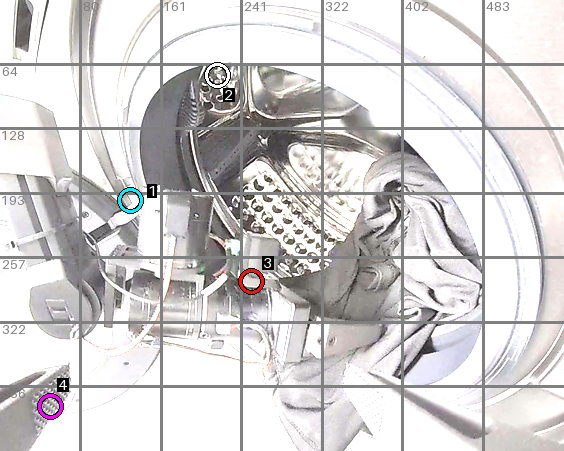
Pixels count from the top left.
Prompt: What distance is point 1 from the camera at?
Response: approximately 32.5 centimetres

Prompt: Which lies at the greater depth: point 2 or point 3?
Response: point 2

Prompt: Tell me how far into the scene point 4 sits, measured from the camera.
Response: approximately 6.5 centimetres

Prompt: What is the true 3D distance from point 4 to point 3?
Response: approximately 17.4 centimetres

